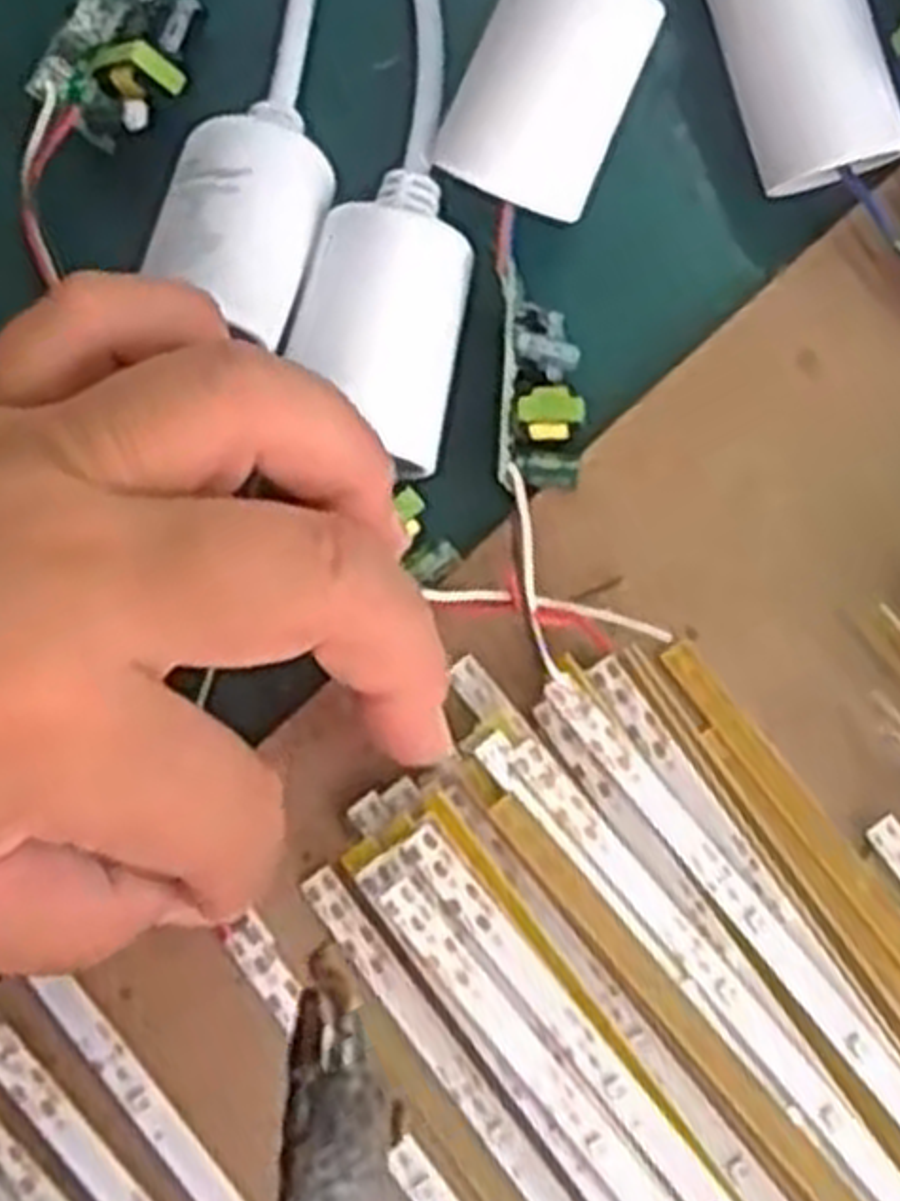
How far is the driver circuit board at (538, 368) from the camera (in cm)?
26.0
